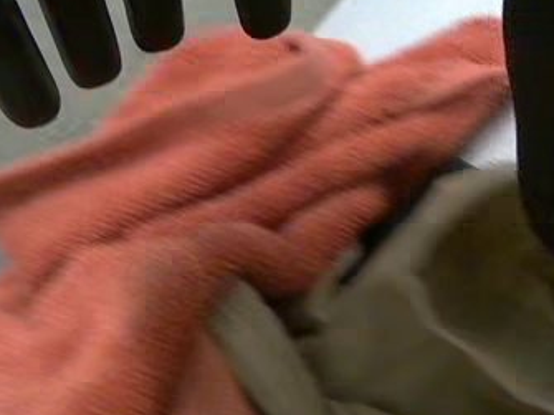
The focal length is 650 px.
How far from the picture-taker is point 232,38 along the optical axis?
0.28 meters

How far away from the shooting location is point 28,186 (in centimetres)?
25.2

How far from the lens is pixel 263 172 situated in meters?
0.24

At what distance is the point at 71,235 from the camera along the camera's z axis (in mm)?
229

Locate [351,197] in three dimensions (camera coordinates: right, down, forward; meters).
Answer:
(0.027, -0.004, 0.239)

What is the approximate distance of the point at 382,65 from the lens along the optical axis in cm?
26.2

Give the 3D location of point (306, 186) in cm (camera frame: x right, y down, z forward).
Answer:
(1.0, -0.8, 23.4)

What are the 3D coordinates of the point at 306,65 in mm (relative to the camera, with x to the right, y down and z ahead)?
(11, -53, 242)

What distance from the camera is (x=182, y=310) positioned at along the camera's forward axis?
17.2cm

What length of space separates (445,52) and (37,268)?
177mm

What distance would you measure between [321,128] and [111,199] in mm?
81

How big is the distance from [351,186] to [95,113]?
1.081 ft

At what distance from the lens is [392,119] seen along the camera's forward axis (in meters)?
0.24

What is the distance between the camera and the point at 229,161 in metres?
0.23

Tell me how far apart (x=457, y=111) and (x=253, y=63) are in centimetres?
8.4

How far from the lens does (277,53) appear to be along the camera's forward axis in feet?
0.88

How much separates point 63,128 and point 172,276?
14.36 inches

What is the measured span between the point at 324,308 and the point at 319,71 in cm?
9.0
